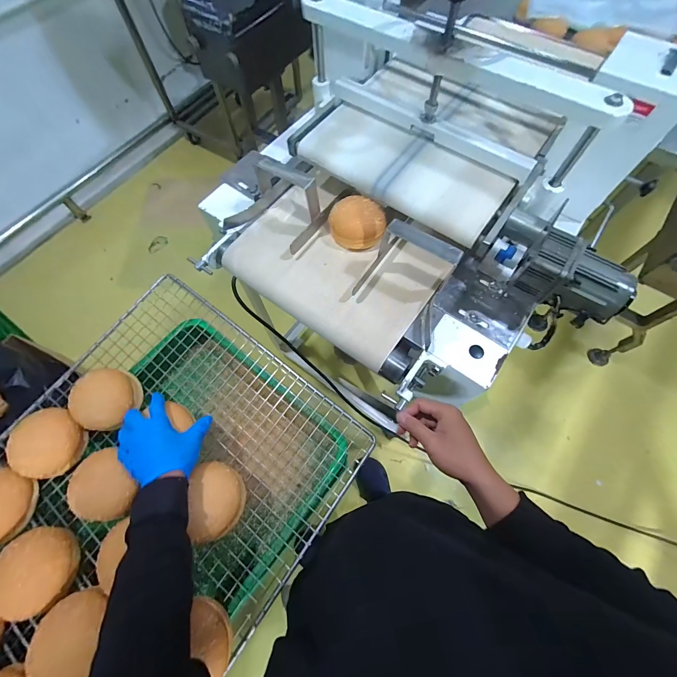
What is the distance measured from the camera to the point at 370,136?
2.006ft

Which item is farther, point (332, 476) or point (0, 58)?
point (0, 58)

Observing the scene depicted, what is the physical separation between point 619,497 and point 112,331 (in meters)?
1.906

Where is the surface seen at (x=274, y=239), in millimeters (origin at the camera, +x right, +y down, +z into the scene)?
(-131, -203, 642)

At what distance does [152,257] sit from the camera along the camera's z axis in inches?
71.27

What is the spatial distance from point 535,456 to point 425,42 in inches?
58.90

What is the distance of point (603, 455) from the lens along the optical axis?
4.553ft

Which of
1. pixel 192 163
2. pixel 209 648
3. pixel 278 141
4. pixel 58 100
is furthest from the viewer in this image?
pixel 192 163

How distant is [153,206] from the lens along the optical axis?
204.4cm

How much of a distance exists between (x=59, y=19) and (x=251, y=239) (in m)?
1.995

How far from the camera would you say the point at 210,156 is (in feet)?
6.990

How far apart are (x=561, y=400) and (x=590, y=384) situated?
0.204m

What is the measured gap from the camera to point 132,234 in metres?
2.046

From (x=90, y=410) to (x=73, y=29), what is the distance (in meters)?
2.160

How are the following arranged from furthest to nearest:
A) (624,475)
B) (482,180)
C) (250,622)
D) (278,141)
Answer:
(624,475), (278,141), (482,180), (250,622)

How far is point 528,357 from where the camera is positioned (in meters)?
1.524

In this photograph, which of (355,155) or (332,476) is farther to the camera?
(355,155)

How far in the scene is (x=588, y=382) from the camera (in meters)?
1.496

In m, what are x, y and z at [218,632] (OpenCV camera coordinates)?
(-0.157, 0.384, 0.410)

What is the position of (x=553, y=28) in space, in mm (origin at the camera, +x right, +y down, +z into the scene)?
(696, -1004, 1019)

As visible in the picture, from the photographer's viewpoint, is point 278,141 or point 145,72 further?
point 145,72

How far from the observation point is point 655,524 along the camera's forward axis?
1287 mm

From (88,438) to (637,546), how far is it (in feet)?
6.109
